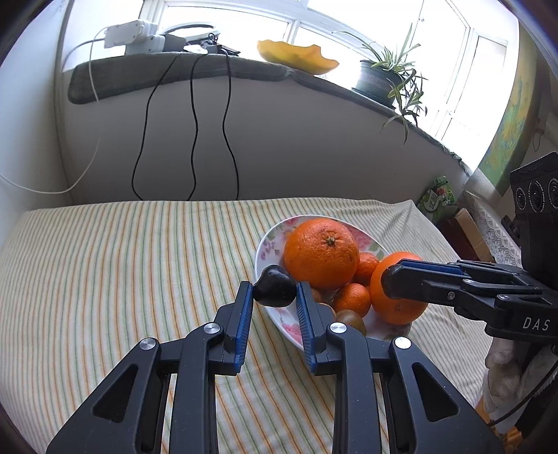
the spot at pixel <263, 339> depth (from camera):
168 millimeters
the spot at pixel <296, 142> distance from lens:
439 millimeters
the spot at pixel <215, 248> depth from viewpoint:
226 millimeters
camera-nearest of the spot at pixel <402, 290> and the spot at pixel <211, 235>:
The spot at pixel <402, 290>
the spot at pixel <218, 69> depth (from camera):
279 millimeters
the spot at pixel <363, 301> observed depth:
173 millimeters
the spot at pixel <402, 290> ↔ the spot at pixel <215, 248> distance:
185 millimeters
